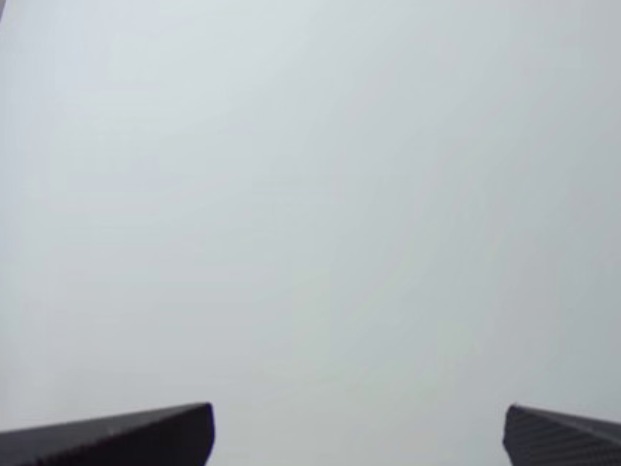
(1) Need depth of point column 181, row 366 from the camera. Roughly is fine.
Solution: Around 0.58m.
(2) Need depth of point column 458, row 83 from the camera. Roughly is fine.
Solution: Around 0.58m.
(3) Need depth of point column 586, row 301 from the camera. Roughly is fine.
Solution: Around 0.53m.
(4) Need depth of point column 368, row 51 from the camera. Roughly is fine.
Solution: Around 0.59m.
